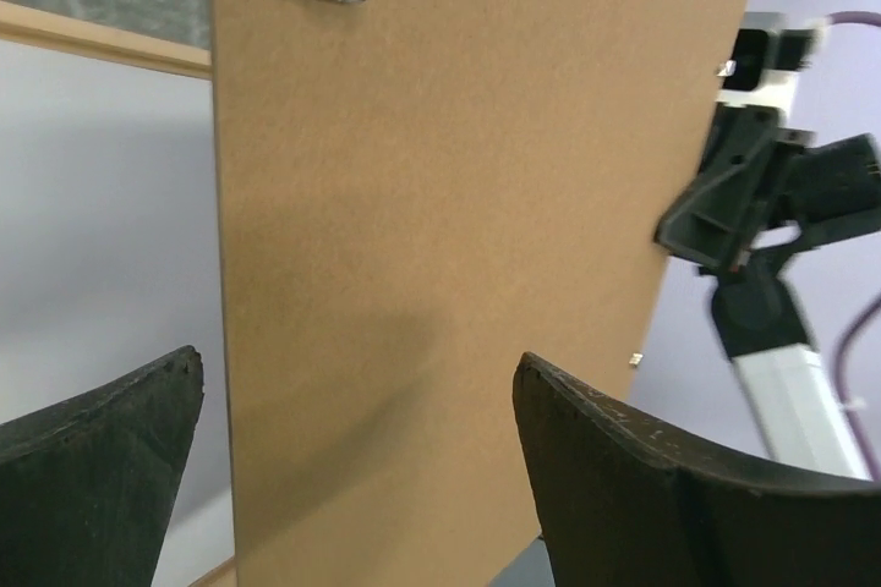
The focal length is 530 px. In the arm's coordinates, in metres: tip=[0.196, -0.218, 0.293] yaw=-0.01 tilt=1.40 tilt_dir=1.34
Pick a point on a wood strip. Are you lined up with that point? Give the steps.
Wood strip: at (11, 25)
Going straight down, the gripper lands at: (349, 360)
Offset right in the picture ≈ -0.065 m
Offset up in the picture ≈ 0.263 m
Picture right, in the arm's axes = (cos(yaw), sin(yaw)) = (cos(-0.01), sin(-0.01)) = (1.000, -0.010)
Picture up, in the arm's axes = (-sin(yaw), cos(yaw)) = (0.010, 1.000)
Move = offset right × picture right + offset up × picture up = -0.065 × (1.000, -0.010) + 0.263 × (0.010, 1.000) = (-0.062, 0.264) m
Goal = tip + move = (0.196, -0.218) + (-0.062, 0.264) = (0.134, 0.046) m
Distance to move = √((-0.062)² + 0.264²) = 0.271 m
Lined up (within 0.02 m)? 0.271 ≥ 0.02, so no
